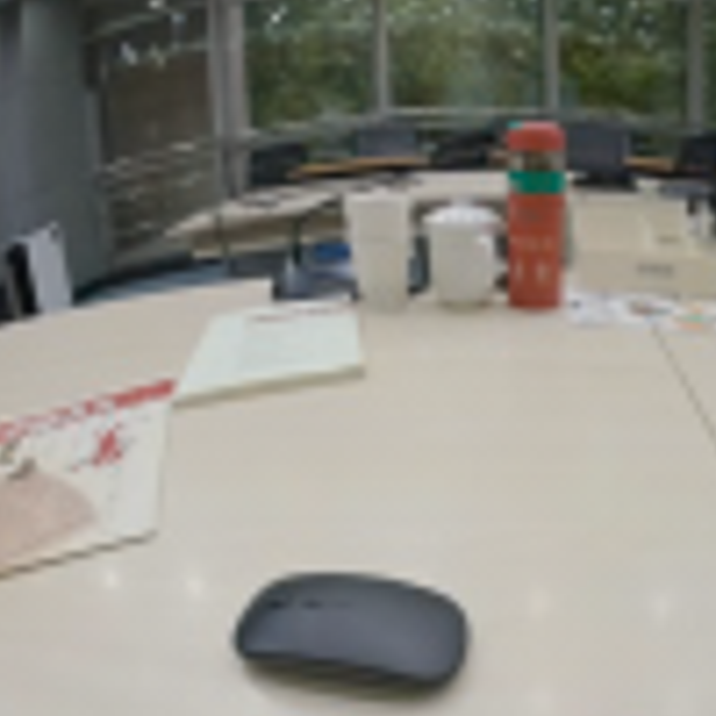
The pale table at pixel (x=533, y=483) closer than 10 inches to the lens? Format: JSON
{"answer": false}

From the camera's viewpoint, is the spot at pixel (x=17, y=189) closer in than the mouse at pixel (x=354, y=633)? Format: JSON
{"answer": false}

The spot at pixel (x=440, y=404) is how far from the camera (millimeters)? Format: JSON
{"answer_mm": 504}

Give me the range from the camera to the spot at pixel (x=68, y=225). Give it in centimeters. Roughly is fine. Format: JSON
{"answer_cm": 495}

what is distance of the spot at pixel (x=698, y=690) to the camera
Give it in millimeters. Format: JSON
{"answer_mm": 213}

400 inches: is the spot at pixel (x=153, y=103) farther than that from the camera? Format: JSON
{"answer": false}

